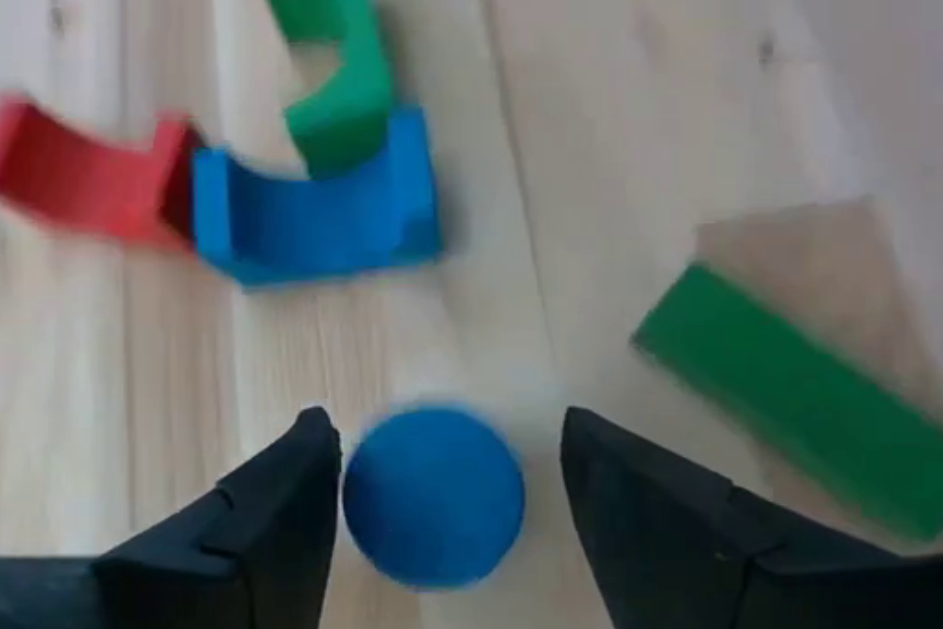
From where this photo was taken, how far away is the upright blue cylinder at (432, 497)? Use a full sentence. Measured from the camera, the upright blue cylinder at (432, 497) is 9.4 cm away.
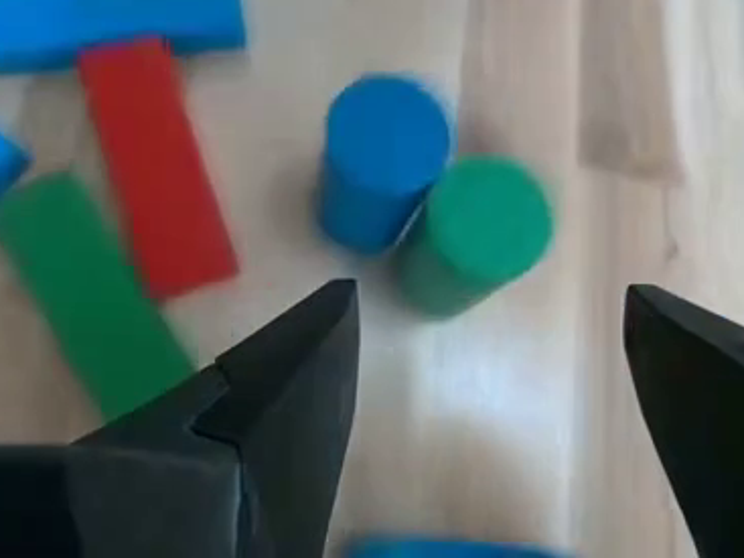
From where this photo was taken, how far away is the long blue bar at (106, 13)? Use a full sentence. Measured from the camera, the long blue bar at (106, 13) is 19.5 cm away.
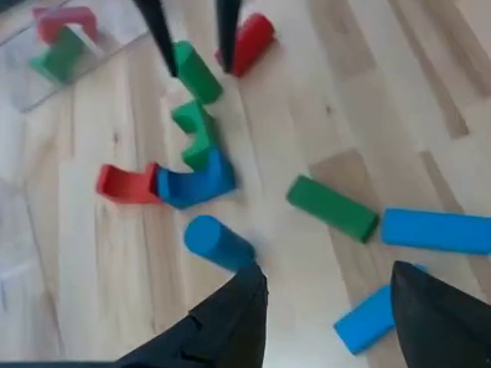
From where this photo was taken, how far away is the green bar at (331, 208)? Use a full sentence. Measured from the camera, the green bar at (331, 208) is 31.6 cm away.
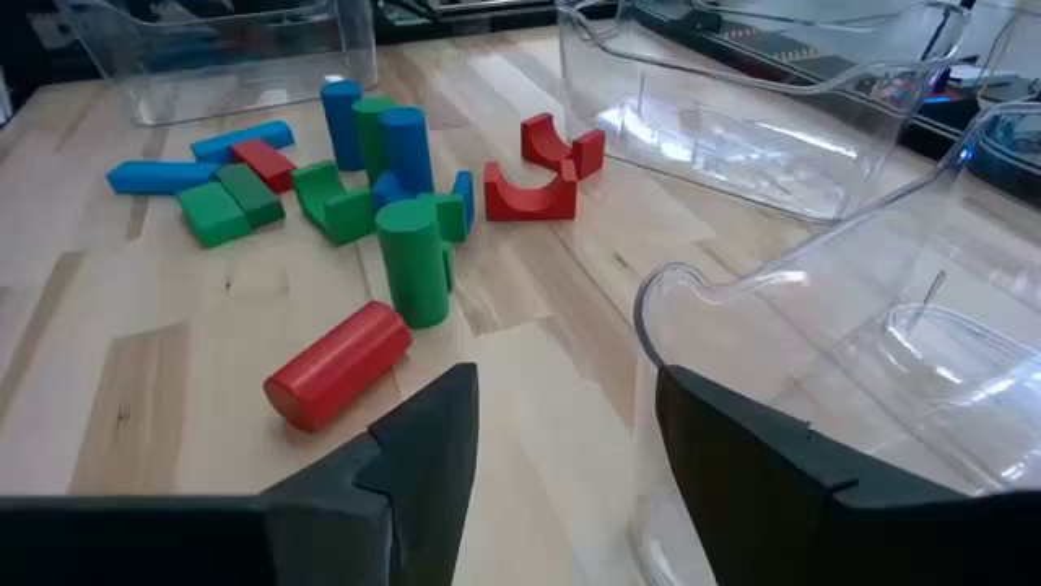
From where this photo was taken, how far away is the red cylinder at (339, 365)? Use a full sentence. Measured from the camera, the red cylinder at (339, 365) is 22.8 cm away.
